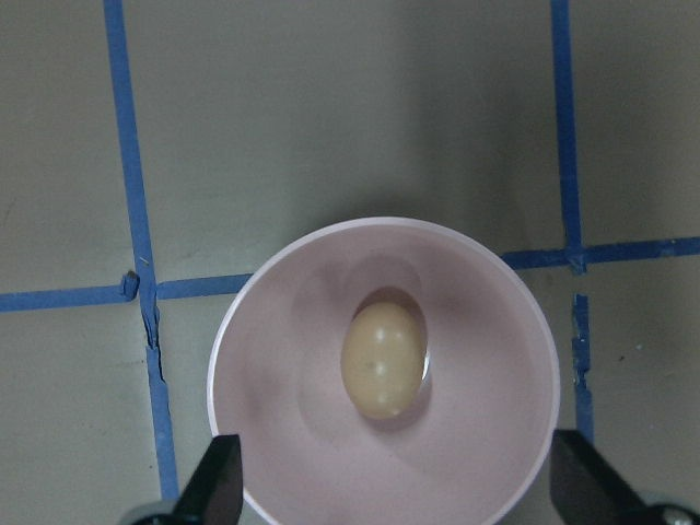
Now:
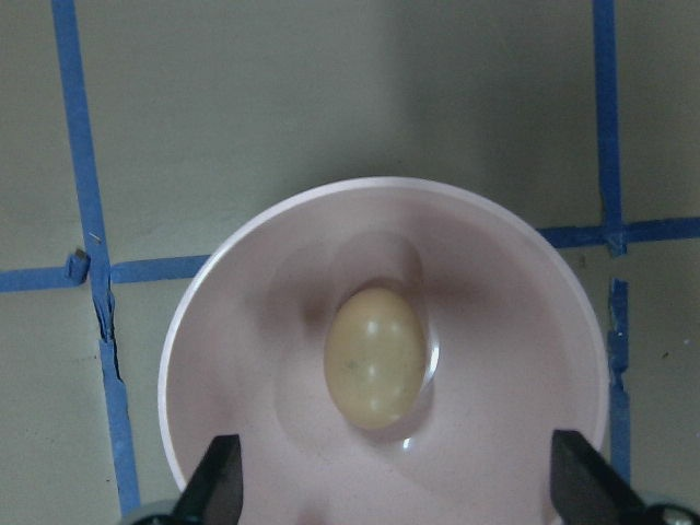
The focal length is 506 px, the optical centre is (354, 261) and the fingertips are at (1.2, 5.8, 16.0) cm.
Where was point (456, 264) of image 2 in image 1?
[446, 282]
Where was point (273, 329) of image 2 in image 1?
[297, 337]
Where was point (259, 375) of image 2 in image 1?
[285, 375]
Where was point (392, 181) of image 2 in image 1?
[390, 220]
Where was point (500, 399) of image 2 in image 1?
[481, 395]
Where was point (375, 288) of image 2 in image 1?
[383, 302]
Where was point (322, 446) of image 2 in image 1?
[334, 437]
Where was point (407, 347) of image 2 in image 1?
[408, 352]
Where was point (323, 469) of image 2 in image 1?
[335, 454]
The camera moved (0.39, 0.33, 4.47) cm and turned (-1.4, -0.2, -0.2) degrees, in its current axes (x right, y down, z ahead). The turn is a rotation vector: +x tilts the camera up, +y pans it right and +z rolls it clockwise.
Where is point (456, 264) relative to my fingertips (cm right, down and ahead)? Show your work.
In image 1: (446, 282)
Lens distortion: small
Corrected for the turn = (446, 282) rotated by (1.4, 0.2, 0.2) degrees = (448, 270)
Shift in x = 448 − 456 = -8 px, too small to triangulate
Depth ≈ 21.1 cm
Right of the camera = (x − centre x) × depth / focal length = (456 − 354) × 21.1 / 506 = 4.3 cm
Down from the camera = (y − centre y) × depth / focal length = (264 − 261) × 21.1 / 506 = 0.1 cm
From the fingertips = (right, down, depth) − fingertips = (4.3, 0.1, 21.1) − (1.2, 5.8, 16.0) = (3.1, -5.7, 5.1) cm
Would closing now pinch that exact spot? no
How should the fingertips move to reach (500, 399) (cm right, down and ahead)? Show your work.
In image 1: (481, 395)
Lens distortion: small
Corrected for the turn = (481, 395) rotated by (1.4, 0.2, 0.2) degrees = (482, 382)
Shift in x = 482 − 500 = -18 px
Pixels from centre = 482 − 354 = 128 px
Depth = (focal length × move right − pixels from centre × move ahead) / shift = (506 × 0.39 − 128 × 4.47) / (-18) = (197.34 − 572.16) / (-18) = -374.82 / (-18) = 20.8 cm
Right of the camera = (x − centre x) × depth / focal length = (500 − 354) × 20.8 / 506 = 6.0 cm
Down from the camera = (y − centre y) × depth / focal length = (399 − 261) × 20.8 / 506 = 5.7 cm
From the fingertips = (right, down, depth) − fingertips = (6.0, 5.7, 20.8) − (1.2, 5.8, 16.0) = (4.8, -0.1, 4.8) cm
Would closing now pinch that exact spot? no
